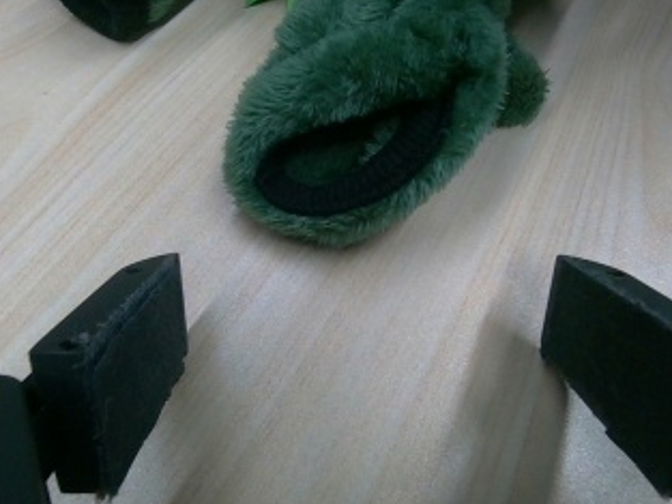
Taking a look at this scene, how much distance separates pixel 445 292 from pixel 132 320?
7.1 cm

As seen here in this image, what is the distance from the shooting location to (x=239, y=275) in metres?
0.111

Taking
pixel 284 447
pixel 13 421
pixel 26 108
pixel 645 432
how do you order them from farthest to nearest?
pixel 26 108
pixel 284 447
pixel 645 432
pixel 13 421

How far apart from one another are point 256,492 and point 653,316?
0.244ft

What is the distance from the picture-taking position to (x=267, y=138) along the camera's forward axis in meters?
0.101

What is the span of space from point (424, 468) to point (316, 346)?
1.29 inches

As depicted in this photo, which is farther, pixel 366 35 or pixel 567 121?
pixel 567 121

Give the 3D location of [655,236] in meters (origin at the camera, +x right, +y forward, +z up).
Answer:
(0.081, 0.119, 0.004)

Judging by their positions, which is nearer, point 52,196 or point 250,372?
point 250,372

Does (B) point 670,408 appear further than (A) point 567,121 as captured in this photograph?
No

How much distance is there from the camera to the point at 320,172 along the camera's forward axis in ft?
0.357

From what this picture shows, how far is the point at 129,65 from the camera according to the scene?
0.474 feet

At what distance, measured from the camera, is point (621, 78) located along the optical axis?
0.147 m

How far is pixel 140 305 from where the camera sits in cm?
6.8

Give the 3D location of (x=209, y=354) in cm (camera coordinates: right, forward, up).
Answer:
(-2.8, 10.2, -2.3)

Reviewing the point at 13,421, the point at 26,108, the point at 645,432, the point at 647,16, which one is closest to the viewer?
the point at 13,421

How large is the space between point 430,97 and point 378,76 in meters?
0.013

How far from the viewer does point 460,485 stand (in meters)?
0.091

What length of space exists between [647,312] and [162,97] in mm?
132

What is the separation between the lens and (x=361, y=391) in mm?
99

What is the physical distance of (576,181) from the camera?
127 mm

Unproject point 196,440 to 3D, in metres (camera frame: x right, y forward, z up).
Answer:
(-0.028, 0.093, -0.038)

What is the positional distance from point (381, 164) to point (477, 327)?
4.3 centimetres
